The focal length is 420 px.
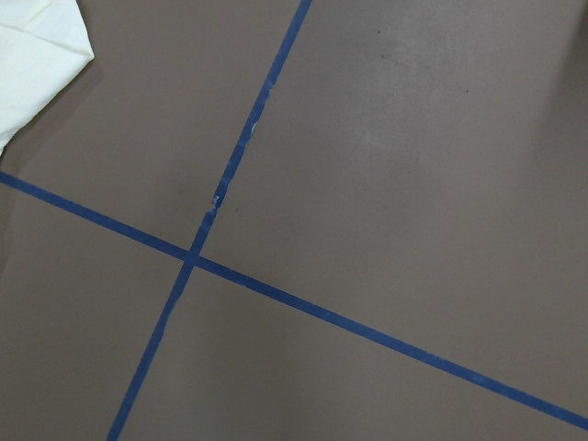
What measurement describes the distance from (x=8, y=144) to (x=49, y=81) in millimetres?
71

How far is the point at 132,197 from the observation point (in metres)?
0.394

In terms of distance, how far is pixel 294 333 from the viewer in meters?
0.383

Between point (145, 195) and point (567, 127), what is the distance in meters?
0.396

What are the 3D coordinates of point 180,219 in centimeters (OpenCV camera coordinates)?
(-10.6, 0.0, 39.2)

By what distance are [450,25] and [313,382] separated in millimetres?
355

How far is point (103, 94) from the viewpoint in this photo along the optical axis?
0.402m

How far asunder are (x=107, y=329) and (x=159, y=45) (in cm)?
26.9

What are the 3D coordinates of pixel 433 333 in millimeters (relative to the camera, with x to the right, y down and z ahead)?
(124, 102, 382)

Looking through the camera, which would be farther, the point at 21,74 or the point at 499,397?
the point at 21,74

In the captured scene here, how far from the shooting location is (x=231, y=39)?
15.88 inches

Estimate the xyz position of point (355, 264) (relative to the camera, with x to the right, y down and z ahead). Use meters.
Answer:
(0.055, 0.041, 0.387)

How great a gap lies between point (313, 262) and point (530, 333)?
0.671ft

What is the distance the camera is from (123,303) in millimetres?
387

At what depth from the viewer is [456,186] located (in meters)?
0.390

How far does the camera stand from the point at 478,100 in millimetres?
396

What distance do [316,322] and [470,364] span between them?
0.467ft

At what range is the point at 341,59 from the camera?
0.400m

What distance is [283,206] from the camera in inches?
15.41
